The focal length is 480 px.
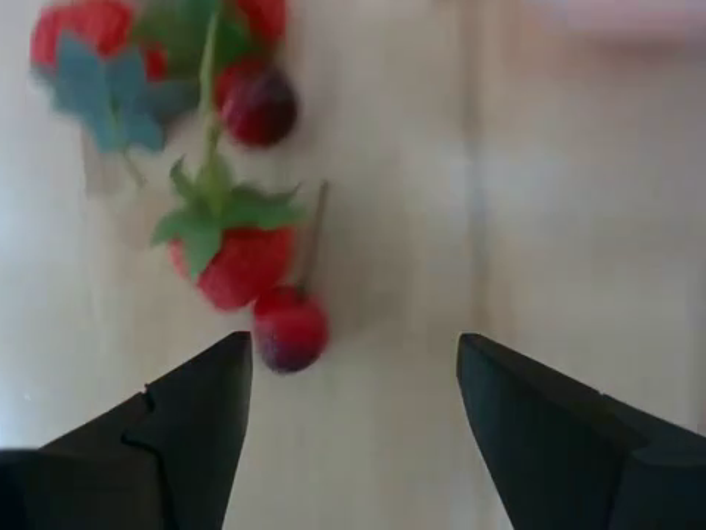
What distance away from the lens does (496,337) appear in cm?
14.5

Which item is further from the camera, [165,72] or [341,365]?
[341,365]

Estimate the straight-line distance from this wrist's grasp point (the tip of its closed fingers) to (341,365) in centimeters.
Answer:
4.0

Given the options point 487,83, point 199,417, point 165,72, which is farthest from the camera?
point 487,83

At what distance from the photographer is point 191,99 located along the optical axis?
0.128 m

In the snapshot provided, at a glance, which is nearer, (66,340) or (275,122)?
(275,122)

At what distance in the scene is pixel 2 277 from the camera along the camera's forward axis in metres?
0.155

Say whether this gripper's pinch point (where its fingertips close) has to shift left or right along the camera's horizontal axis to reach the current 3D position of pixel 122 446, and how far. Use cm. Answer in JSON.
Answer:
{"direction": "left", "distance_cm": 2.9}

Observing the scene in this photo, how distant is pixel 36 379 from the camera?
155 mm

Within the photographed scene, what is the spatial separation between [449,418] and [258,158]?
99 millimetres

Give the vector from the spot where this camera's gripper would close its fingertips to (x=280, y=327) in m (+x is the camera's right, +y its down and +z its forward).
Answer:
(-0.021, -0.004, 0.020)

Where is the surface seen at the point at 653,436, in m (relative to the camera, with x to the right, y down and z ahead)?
(0.039, 0.022, 0.064)

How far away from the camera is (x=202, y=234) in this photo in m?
0.115

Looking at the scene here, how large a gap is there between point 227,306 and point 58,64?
0.257 ft

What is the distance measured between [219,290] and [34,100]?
3.90 inches

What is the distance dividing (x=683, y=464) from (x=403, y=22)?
13.1 centimetres

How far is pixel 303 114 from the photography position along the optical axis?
146 mm

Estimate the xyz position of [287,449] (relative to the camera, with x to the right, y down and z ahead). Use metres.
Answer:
(-0.021, 0.059, 0.151)

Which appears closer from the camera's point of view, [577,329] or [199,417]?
[199,417]

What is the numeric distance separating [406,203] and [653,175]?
0.069 metres

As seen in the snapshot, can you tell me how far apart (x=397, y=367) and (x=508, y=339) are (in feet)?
0.110

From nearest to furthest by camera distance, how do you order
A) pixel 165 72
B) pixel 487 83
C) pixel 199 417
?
pixel 199 417, pixel 165 72, pixel 487 83

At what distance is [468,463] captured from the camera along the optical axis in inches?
5.81

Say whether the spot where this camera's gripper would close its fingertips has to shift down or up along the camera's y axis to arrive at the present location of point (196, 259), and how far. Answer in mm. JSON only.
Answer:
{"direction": "up", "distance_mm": 22}

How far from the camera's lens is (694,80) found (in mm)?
139

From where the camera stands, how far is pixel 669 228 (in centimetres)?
14.1

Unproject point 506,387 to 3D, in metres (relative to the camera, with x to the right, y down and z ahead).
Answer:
(0.027, 0.022, 0.085)
